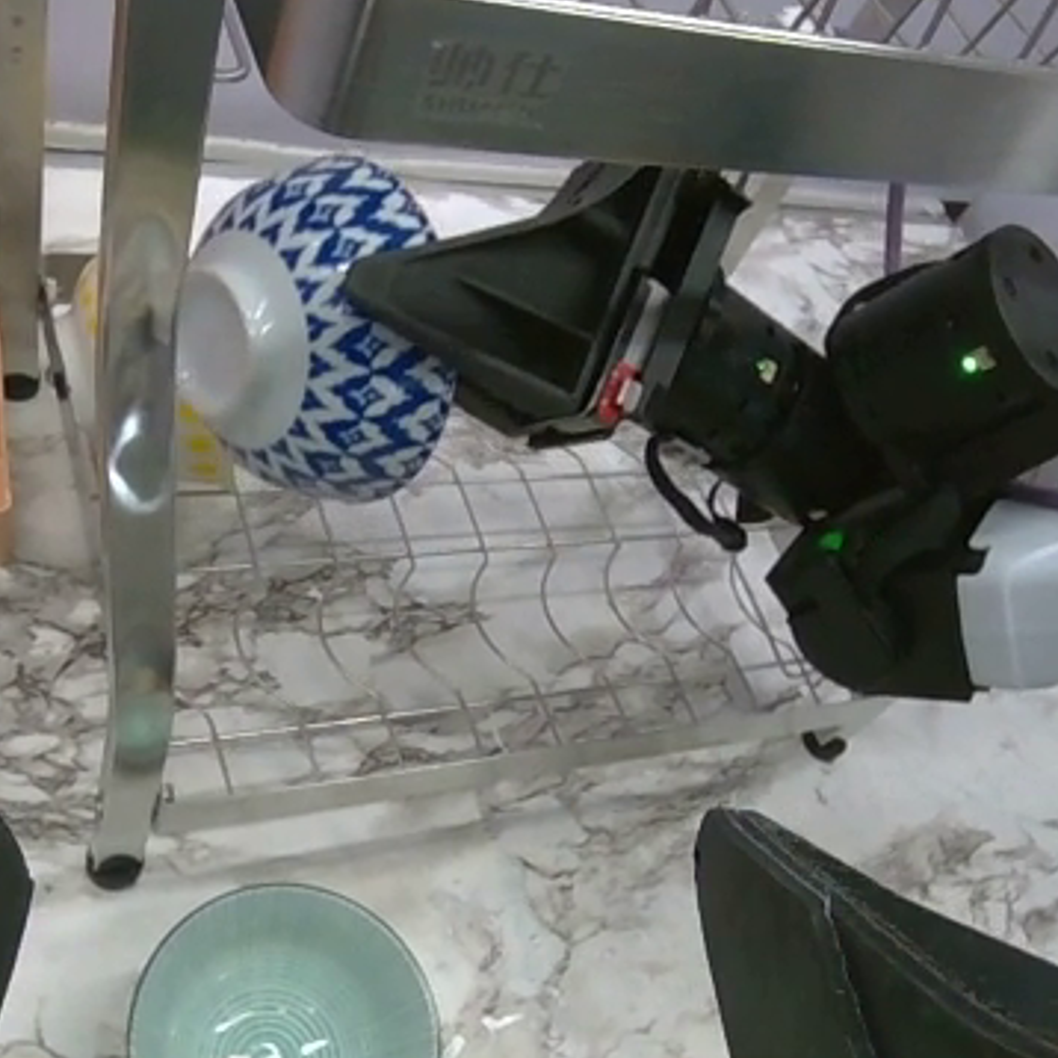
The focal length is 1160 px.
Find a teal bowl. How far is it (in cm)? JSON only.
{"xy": [282, 1015], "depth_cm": 46.0}
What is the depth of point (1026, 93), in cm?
26.4
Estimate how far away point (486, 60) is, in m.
0.211
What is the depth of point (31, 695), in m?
0.508
